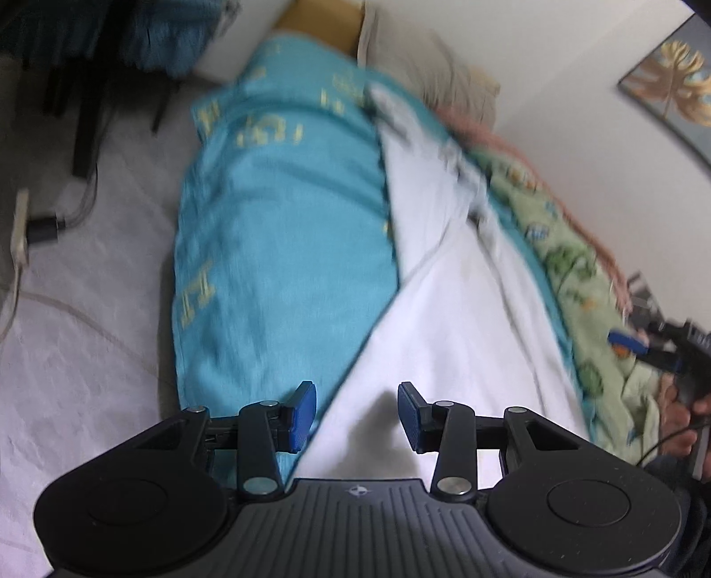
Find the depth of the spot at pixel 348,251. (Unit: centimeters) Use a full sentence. Looking through the camera, the spot at pixel 348,251 is about 25.2 centimeters away.
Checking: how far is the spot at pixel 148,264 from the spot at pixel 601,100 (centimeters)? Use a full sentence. Measured in 3D, the distance from the spot at pixel 148,264 to the spot at pixel 601,100 is 166.5 centimeters.
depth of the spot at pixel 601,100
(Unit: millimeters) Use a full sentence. The spot at pixel 601,100 appears at a camera distance of 892 millimeters.
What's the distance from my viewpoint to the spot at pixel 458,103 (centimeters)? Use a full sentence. Measured from the camera, the spot at pixel 458,103 is 98.2 centimeters away.
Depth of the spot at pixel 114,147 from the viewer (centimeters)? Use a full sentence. The z-distance from the camera to the spot at pixel 114,147 is 58.9 centimeters.
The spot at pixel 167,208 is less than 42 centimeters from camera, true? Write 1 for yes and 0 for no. 0
